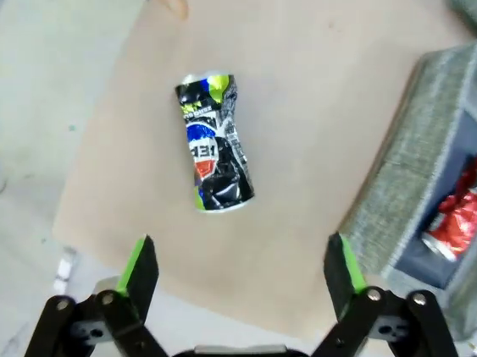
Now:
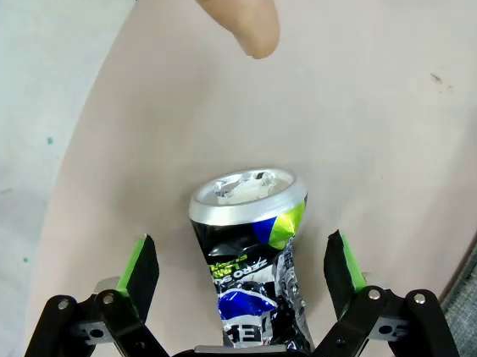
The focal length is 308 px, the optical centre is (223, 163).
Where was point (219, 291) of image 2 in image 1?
[182, 127]
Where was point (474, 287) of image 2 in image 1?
[382, 171]
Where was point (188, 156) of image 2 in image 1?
[173, 73]
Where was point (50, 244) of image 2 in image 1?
[90, 129]
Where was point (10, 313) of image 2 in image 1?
[25, 294]
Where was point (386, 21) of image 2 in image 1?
out of view
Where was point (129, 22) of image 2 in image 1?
[143, 7]
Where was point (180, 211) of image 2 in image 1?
[168, 103]
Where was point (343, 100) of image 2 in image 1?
[259, 41]
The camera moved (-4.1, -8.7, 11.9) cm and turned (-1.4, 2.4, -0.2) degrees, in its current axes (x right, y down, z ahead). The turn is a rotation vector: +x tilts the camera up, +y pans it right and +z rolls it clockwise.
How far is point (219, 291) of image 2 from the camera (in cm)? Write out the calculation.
Same point in image 1: (182, 127)
Lens distortion: too large to triangulate
Estimated depth ≈ 11.9 cm
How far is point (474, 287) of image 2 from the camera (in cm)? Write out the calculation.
Same point in image 1: (382, 171)
Lens distortion: too large to triangulate
Estimated depth ≈ 15.4 cm
